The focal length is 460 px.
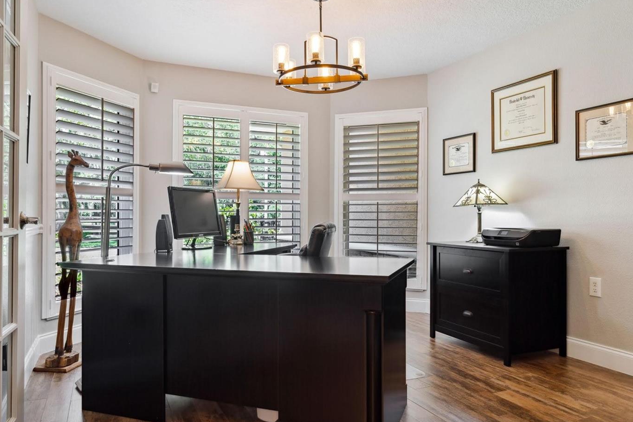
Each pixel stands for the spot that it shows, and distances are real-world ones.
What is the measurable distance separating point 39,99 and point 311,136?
256 centimetres

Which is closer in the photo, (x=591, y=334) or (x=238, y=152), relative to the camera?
(x=591, y=334)

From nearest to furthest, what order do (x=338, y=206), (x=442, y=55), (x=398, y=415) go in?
(x=398, y=415), (x=442, y=55), (x=338, y=206)

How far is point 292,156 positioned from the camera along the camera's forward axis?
491 cm

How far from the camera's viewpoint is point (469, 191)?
3.82 meters

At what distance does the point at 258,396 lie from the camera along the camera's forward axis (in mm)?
2062

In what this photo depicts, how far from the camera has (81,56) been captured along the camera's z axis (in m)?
3.66

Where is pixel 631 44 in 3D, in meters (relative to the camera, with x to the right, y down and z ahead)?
(1.97, -1.04, 2.91)

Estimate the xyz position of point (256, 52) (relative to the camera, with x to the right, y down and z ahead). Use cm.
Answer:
(-53, -139, 408)

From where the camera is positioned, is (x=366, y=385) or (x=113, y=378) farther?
(x=113, y=378)

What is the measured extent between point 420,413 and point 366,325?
2.52 feet

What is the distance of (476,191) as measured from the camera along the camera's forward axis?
3725 mm

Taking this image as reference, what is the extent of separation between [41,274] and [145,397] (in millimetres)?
1659

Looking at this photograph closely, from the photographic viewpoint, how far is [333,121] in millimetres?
5046

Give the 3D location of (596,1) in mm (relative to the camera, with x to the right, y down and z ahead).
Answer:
(1864, -1392, 3109)

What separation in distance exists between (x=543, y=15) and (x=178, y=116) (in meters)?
3.17

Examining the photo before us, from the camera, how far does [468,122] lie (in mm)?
4264

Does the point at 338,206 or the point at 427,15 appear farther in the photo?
the point at 338,206

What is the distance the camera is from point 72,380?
2767 millimetres

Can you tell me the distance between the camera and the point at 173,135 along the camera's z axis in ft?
14.4

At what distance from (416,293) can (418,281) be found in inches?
5.4

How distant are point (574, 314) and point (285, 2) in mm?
2944

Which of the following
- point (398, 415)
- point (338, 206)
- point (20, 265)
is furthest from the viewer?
point (338, 206)
